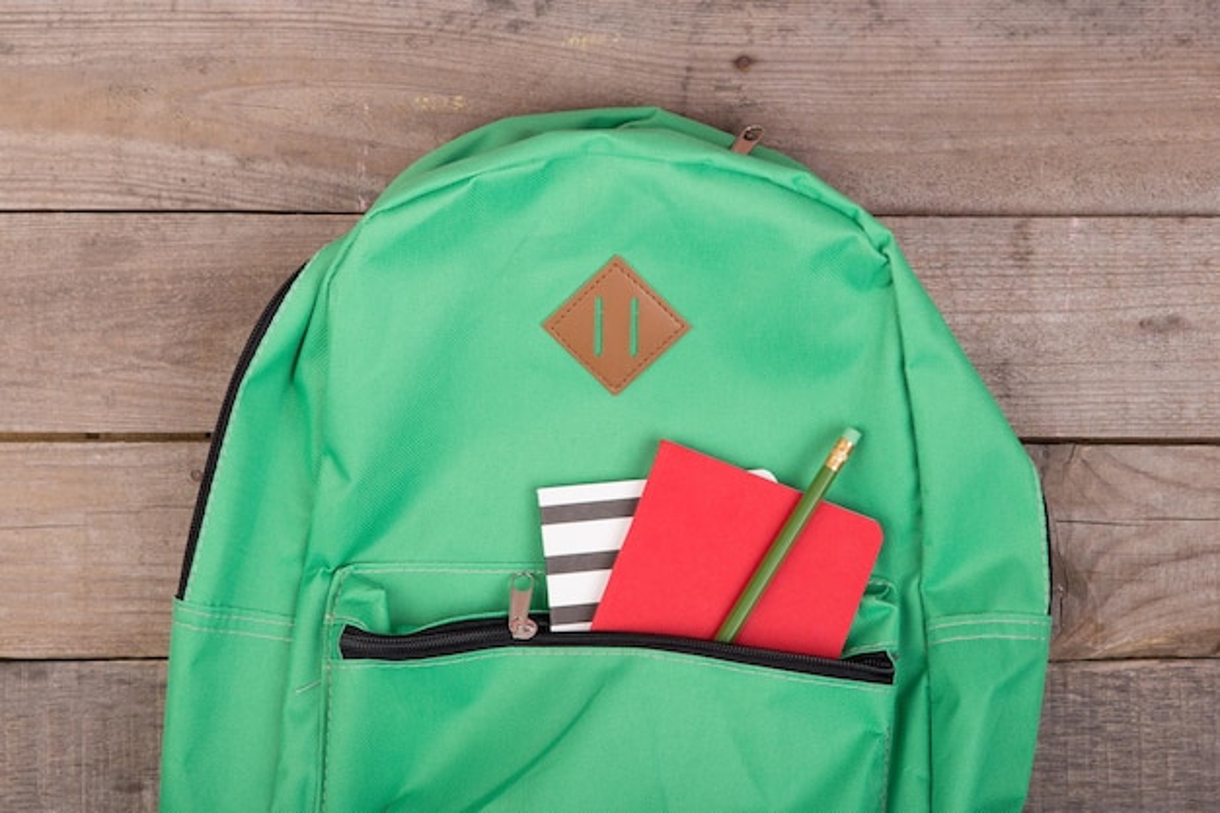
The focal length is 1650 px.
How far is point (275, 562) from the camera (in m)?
0.635
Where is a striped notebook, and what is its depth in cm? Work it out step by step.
Location: (585, 542)
Edges: (552, 628), (618, 480)
Apparent size = √((618 - 552)² + (628 - 480)²) = 162 px
Actual size ≈ 6.0 cm
Depth = focal length · actual size / apparent size = 1650 · 6.0 / 162 = 61.1 cm
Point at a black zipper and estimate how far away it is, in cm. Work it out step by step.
Location: (546, 638)
Edges: (340, 638), (893, 665)
Apparent size = √((893 - 340)² + (665 - 638)²) = 554 px
Actual size ≈ 20.3 cm
Depth = focal length · actual size / apparent size = 1650 · 20.3 / 554 = 60.5 cm
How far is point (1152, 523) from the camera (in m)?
0.707
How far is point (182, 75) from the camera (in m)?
0.688
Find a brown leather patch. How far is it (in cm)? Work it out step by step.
Location: (616, 326)
Edges: (544, 322), (688, 326)
Apparent size = √((688 - 544)² + (326 - 322)²) = 144 px
Actual size ≈ 5.4 cm
Depth = focal length · actual size / apparent size = 1650 · 5.4 / 144 = 61.9 cm
